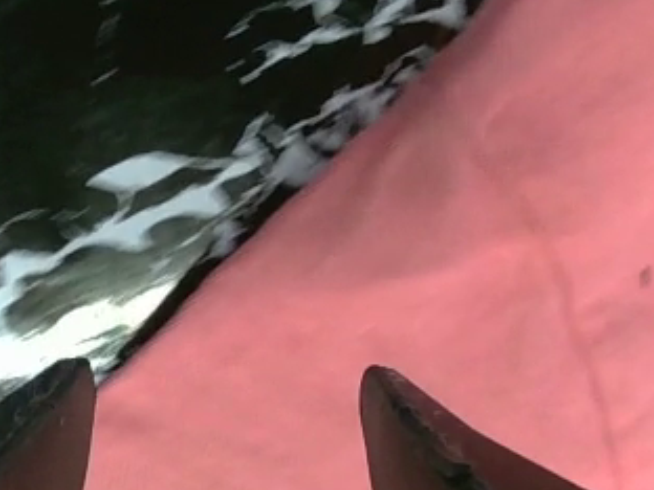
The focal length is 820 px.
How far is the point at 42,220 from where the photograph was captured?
14.9cm

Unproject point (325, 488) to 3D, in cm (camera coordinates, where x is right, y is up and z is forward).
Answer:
(0.0, -6.2, 20.5)

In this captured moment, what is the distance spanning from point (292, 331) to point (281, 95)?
0.05 m

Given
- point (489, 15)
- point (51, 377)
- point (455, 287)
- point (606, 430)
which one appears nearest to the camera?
point (51, 377)

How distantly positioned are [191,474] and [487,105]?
107 mm

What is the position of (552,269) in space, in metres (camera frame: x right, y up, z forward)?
(0.048, -0.005, 0.182)

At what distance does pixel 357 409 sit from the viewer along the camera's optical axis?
192mm

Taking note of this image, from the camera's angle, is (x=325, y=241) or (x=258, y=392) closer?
(x=325, y=241)

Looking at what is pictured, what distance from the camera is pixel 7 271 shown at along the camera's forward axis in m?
0.15

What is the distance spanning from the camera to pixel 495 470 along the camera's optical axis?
99mm

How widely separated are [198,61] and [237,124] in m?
0.01

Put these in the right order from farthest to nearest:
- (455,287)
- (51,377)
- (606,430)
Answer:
1. (606,430)
2. (455,287)
3. (51,377)

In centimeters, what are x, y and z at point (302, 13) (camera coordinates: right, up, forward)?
(-0.4, 4.0, 14.3)

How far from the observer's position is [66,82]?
13.8 centimetres

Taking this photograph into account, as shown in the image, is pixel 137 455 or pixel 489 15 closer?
pixel 489 15

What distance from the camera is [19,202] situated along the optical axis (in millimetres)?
146

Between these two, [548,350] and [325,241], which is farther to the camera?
[548,350]

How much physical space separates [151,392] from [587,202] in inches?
3.92

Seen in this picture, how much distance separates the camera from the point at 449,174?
15.8 cm

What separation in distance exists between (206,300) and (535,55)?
77mm

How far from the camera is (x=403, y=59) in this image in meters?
0.15

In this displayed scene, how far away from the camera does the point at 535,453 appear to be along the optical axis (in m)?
0.22

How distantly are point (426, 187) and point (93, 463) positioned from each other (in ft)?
0.32
